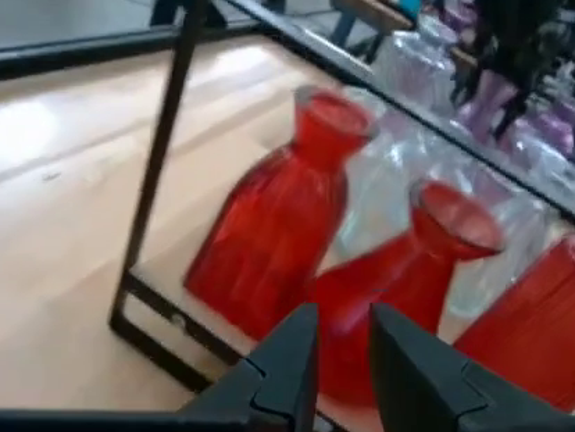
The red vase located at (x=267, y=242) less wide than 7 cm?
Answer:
Yep.
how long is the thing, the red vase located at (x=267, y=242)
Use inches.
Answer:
4.6
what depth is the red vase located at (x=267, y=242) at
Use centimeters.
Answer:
19.8
